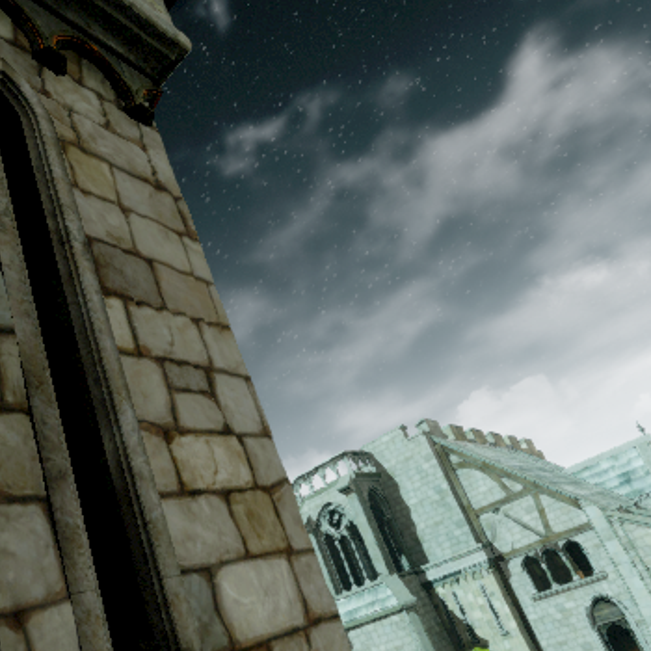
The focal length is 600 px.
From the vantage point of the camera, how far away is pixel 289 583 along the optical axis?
2047 millimetres

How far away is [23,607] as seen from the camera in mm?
1252

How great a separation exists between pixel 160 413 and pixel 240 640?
81 cm

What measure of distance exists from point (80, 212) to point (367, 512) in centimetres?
2891

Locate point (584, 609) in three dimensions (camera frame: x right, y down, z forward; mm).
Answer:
(11257, 12637, 26461)

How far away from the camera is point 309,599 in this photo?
2.08 metres

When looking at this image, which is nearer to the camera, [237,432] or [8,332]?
[8,332]

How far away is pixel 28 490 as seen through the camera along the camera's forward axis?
1.43 meters

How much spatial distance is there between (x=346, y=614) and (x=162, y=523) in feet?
96.0

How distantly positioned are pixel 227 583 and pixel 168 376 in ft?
2.58

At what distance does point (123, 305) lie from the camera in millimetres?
2214

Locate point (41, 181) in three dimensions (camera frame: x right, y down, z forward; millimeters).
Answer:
(-1127, -557, 2315)

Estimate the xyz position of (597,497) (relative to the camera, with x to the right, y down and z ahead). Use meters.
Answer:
(13.55, 8.96, 31.34)

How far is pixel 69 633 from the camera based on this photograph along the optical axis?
1.30 meters

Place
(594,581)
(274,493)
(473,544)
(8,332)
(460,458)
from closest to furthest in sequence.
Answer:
(8,332) → (274,493) → (594,581) → (473,544) → (460,458)

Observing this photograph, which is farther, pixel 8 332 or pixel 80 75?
pixel 80 75

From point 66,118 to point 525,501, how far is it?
29703 millimetres

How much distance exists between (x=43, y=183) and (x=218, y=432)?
1.20 metres

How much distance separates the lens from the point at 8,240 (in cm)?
191

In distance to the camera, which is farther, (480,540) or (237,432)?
(480,540)

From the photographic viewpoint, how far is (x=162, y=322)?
7.74 feet

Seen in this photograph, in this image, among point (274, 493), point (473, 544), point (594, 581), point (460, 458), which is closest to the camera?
point (274, 493)

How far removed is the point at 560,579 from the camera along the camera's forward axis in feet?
113
